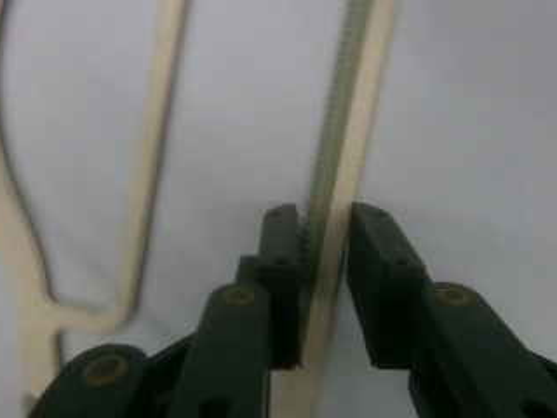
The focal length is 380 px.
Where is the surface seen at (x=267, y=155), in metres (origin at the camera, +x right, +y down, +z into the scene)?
(-0.003, -0.015, 0.108)

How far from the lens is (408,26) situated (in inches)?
4.00

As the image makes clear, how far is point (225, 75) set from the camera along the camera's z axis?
0.106 meters

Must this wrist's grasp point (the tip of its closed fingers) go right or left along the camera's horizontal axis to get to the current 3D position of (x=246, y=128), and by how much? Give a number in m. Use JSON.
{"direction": "left", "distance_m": 0.021}

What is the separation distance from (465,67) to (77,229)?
4.73 inches

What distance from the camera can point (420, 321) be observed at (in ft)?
0.222

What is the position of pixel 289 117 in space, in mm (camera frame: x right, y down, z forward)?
(3, -26, 106)

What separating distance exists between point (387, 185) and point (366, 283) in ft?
0.121

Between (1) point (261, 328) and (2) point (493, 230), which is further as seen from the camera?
(2) point (493, 230)

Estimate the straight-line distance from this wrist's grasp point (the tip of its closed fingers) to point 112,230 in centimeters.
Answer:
6.1

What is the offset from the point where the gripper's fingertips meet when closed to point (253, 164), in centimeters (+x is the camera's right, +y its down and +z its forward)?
(-1.9, -1.9, -0.4)

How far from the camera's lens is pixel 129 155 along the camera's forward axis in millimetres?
111

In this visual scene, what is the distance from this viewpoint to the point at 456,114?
0.337 feet

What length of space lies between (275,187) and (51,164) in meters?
0.067

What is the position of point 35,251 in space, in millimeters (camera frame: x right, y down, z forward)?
(-73, 13, 115)

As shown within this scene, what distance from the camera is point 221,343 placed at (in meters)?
0.057

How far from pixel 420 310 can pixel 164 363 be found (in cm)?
4.5

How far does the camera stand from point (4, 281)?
11.7 centimetres

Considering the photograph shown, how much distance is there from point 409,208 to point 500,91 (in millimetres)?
40

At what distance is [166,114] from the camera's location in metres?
0.109

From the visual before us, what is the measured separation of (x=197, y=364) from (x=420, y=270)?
0.042 meters

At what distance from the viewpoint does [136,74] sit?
0.354 feet

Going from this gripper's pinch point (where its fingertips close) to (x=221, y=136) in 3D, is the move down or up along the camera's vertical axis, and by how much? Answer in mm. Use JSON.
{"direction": "up", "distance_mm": 27}

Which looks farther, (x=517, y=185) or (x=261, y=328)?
(x=517, y=185)
